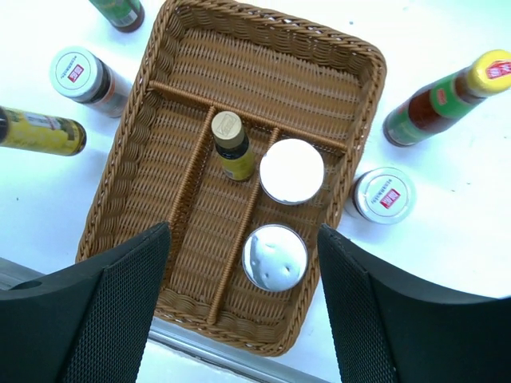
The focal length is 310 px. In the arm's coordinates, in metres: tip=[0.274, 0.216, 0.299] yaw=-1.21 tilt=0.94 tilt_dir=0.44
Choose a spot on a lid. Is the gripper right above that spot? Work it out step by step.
Lid: pixel (274, 250)
Going straight down, the gripper lands at: (273, 218)
Gap right in the image: about 0.009 m
Gap up in the image: about -0.026 m
Image right, in the arm's axes = (cos(yaw), sin(yaw)) = (cos(-1.21), sin(-1.21)) = (0.353, -0.936)
Image up, in the arm's axes = (-sin(yaw), cos(yaw)) = (0.936, 0.353)
Move = gap right * image right + gap up * image up = 0.009 * (0.353, -0.936) + (-0.026) * (0.936, 0.353) = (-0.021, -0.018) m
Target = tip + move = (0.274, 0.216) + (-0.021, -0.018) = (0.253, 0.198) m
Length of the move = sqrt((-0.021)^2 + (-0.018)^2) = 0.028 m
Lined up (within 0.02 m)? 0.028 >= 0.02, so no
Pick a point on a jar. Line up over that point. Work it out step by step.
Jar: pixel (81, 76)
Going straight down, the gripper lands at: (273, 218)
Gap right in the image: about -0.221 m
Gap up in the image: about 0.165 m
Image right, in the arm's axes = (cos(yaw), sin(yaw)) = (cos(-1.21), sin(-1.21)) = (0.353, -0.936)
Image up, in the arm's axes = (-sin(yaw), cos(yaw)) = (0.936, 0.353)
Move = gap right * image right + gap up * image up = -0.221 * (0.353, -0.936) + 0.165 * (0.936, 0.353) = (0.076, 0.265) m
Target = tip + move = (0.274, 0.216) + (0.076, 0.265) = (0.350, 0.481) m
Length of the move = sqrt(0.076^2 + 0.265^2) = 0.276 m
Lined up to begin with (within 0.02 m)? 0.276 >= 0.02, so no
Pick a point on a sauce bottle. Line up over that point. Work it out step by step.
Sauce bottle: pixel (437, 105)
Going straight down, the gripper lands at: (273, 218)
Gap right in the image: about 0.161 m
Gap up in the image: about 0.111 m
Image right, in the arm's axes = (cos(yaw), sin(yaw)) = (cos(-1.21), sin(-1.21)) = (0.353, -0.936)
Image up, in the arm's axes = (-sin(yaw), cos(yaw)) = (0.936, 0.353)
Move = gap right * image right + gap up * image up = 0.161 * (0.353, -0.936) + 0.111 * (0.936, 0.353) = (0.161, -0.112) m
Target = tip + move = (0.274, 0.216) + (0.161, -0.112) = (0.435, 0.104) m
Length of the move = sqrt(0.161^2 + (-0.112)^2) = 0.196 m
Lined up to begin with (within 0.02 m)? 0.196 >= 0.02, so no
